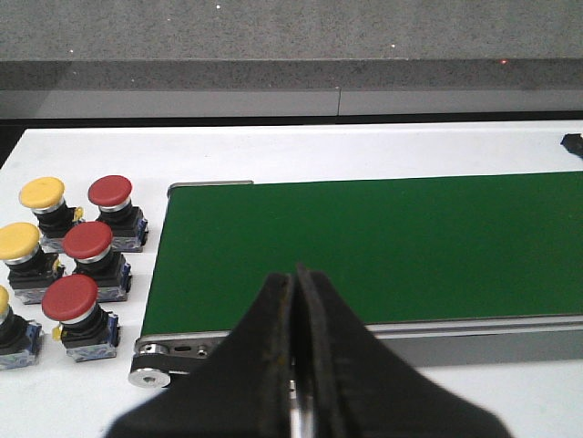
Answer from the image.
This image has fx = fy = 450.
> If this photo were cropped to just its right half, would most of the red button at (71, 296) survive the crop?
no
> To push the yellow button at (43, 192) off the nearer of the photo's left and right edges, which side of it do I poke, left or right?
right
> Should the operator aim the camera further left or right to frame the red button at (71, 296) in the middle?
left
